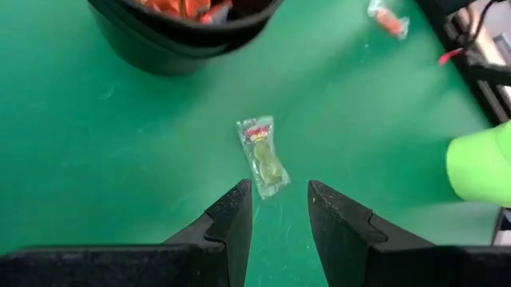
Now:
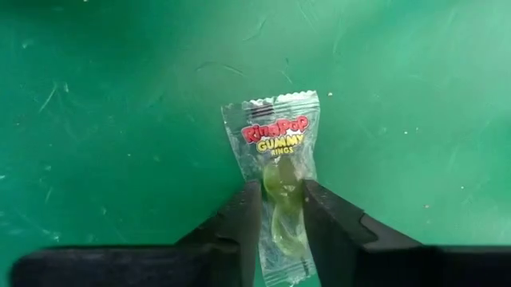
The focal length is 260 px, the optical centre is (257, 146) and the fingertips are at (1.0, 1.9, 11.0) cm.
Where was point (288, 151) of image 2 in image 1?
[262, 139]
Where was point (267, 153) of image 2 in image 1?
[254, 141]
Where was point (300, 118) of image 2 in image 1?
[266, 125]
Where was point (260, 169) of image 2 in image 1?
[253, 149]
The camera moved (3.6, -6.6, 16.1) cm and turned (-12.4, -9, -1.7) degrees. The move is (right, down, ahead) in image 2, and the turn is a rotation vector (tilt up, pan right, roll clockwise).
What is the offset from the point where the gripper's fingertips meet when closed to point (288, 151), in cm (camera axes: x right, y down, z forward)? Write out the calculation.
Match in image 1: (262, 139)
Lens distortion: small
Corrected for the turn = (262, 139) rotated by (12.4, 9, 1.7) degrees = (305, 82)
Shift in y = 82 − 151 = -69 px
Pixels from centre = 82 − 146 = -64 px
Depth = (focal length × move down − pixels from centre × move ahead) ÷ shift = (260 × (-6.6) − (-64) × 16.1) ÷ (-69) = (-1716 − (-1030.4)) ÷ (-69) = -685.6 ÷ (-69) = 9.9 cm
Right of the camera = (x − centre x) × depth ÷ focal length = (288 − 257) × 9.9 ÷ 260 = 1.2 cm
Down from the camera = (y − centre y) × depth ÷ focal length = (151 − 146) × 9.9 ÷ 260 = 0.2 cm
Offset = (right, down, depth) − fingertips = (1.2, 0.2, 9.9) − (1.0, 1.9, 11.0) = (0.2, -1.7, -1.1) cm
If I closed now, would that point be between the fingertips? no
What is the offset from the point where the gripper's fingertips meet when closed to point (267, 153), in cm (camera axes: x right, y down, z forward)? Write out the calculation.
Match in image 1: (254, 141)
Lens distortion: small
Corrected for the turn = (254, 141) rotated by (12.4, 9, 1.7) degrees = (297, 84)
Shift in y = 84 − 153 = -69 px
Pixels from centre = 84 − 146 = -62 px
Depth = (focal length × move down − pixels from centre × move ahead) ÷ shift = (260 × (-6.6) − (-62) × 16.1) ÷ (-69) = (-1716 − (-998.2)) ÷ (-69) = -717.8 ÷ (-69) = 10.4 cm
Right of the camera = (x − centre x) × depth ÷ focal length = (267 − 257) × 10.4 ÷ 260 = 0.4 cm
Down from the camera = (y − centre y) × depth ÷ focal length = (153 − 146) × 10.4 ÷ 260 = 0.3 cm
Offset = (right, down, depth) − fingertips = (0.4, 0.3, 10.4) − (1.0, 1.9, 11.0) = (-0.6, -1.6, -0.6) cm
If I closed now, would that point be between the fingertips? maybe
